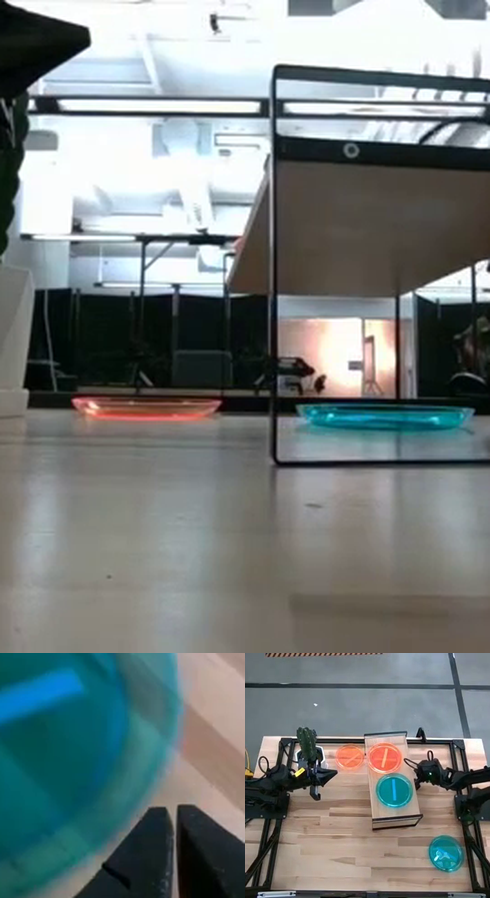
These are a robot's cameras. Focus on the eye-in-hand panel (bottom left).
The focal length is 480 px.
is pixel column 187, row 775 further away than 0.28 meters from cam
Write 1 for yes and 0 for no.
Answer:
0
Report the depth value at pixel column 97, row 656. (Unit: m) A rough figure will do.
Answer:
About 0.18 meters.
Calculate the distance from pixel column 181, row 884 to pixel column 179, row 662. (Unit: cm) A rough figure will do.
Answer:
Around 11 centimeters.
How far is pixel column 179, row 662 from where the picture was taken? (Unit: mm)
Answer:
Pixel column 179, row 662 sits about 183 millimeters away.
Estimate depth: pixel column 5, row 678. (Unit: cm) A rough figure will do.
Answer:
I'd estimate 17 centimeters.
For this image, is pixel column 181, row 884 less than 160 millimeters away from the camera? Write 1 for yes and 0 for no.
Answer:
1
